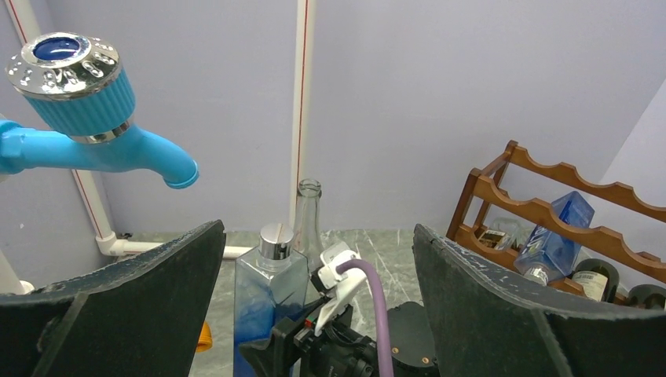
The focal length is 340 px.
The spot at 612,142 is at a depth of 820 mm.
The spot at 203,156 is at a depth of 700 mm.
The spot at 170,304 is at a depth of 99 mm.
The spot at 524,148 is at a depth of 723 mm.
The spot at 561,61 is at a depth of 691 mm.
